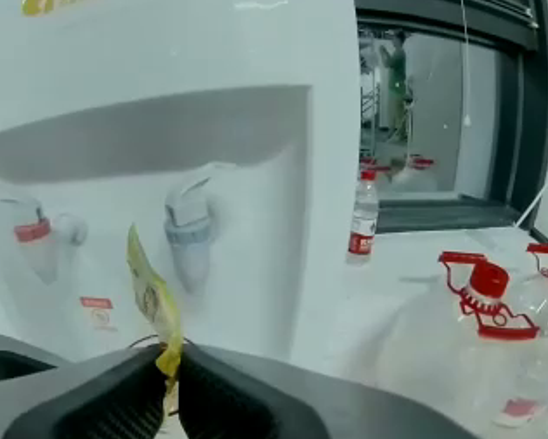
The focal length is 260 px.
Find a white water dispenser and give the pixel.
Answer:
[186,98]

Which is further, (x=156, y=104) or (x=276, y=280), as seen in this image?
(x=276, y=280)

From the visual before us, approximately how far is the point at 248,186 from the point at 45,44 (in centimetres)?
15.4

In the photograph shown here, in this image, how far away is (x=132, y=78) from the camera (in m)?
0.111

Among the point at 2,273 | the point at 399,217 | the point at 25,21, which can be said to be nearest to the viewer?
the point at 25,21

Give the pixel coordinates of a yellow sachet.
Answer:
(146, 288)

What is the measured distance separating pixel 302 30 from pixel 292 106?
39 millimetres

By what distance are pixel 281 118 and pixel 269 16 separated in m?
0.053

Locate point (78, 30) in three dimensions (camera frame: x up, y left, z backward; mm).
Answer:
(104, 94, -93)

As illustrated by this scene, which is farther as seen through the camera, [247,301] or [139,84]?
[247,301]

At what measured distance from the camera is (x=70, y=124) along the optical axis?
121 millimetres

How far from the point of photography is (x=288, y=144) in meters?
0.152

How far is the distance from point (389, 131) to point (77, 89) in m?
1.460

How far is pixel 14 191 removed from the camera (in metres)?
0.137

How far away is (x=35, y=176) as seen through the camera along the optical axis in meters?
0.141

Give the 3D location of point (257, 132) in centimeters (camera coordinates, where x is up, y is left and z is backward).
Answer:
(5.0, 0.8, -15.1)

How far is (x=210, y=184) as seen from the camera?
0.566 ft

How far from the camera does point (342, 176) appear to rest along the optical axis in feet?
0.505

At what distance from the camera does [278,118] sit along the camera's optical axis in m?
0.143
